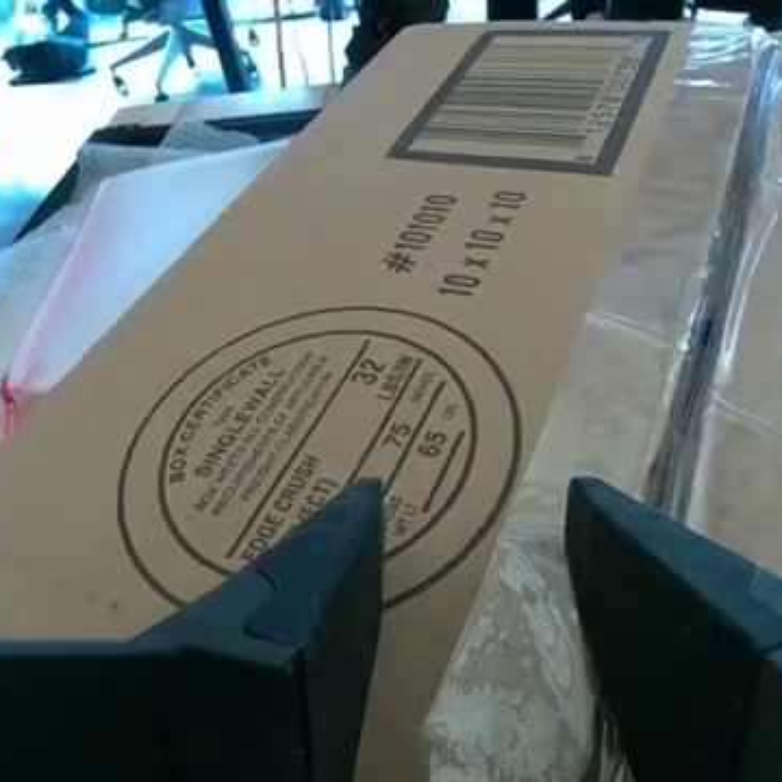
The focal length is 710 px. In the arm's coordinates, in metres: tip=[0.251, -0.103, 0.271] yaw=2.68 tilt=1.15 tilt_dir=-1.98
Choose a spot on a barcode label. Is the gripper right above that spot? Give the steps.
Barcode label: pixel (533, 107)
Spot straight below the gripper: (470, 561)
Error right in the image ≈ 0.031 m
Error up in the image ≈ 0.160 m
Image right, in the arm's axes = (cos(yaw), sin(yaw)) = (cos(2.68), sin(2.68)) = (-0.895, 0.445)
Image up, in the arm's axes = (-sin(yaw), cos(yaw)) = (-0.445, -0.895)
Move = error right × image right + error up × image up = 0.031 × (-0.895, 0.445) + 0.160 × (-0.445, -0.895) = (-0.099, -0.129) m
New position = tip + move = (0.251, -0.103) + (-0.099, -0.129) = (0.152, -0.232) m
Length of the move = √((-0.099)² + (-0.129)²) = 0.163 m
Lined up (within 0.02 m)? 0.163 ≥ 0.02, so no
